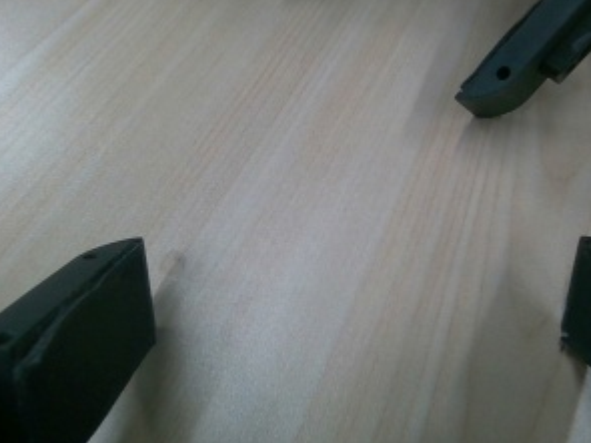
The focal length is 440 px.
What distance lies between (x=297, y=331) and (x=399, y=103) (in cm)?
7.4

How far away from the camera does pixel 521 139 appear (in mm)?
121

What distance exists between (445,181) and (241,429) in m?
0.079

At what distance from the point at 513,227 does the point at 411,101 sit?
0.047m

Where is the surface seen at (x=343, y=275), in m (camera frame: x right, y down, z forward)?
(0.012, 0.013, 0.103)

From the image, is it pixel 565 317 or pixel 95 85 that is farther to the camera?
pixel 95 85

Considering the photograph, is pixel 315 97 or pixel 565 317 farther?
pixel 315 97

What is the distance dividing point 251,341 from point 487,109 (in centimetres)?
8.4

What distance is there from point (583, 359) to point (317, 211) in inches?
2.67

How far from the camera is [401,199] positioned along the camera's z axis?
0.370 feet

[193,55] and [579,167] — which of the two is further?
[193,55]

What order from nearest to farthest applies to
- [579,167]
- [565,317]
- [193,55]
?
[565,317]
[579,167]
[193,55]

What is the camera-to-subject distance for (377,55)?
137 mm

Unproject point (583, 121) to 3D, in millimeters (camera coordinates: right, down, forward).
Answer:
(85, -30, 124)

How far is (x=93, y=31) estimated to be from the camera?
14.6 centimetres

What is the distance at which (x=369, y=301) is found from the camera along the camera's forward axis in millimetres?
100

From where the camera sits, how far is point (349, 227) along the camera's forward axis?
0.109m

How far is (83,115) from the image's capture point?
12.9 centimetres

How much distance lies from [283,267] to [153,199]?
39mm

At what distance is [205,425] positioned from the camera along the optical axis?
0.089 meters

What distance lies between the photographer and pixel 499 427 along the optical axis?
0.087 meters

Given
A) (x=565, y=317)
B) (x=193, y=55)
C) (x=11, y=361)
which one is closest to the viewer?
(x=11, y=361)

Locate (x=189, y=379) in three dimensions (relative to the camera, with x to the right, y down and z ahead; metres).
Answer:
(-0.023, 0.034, 0.093)
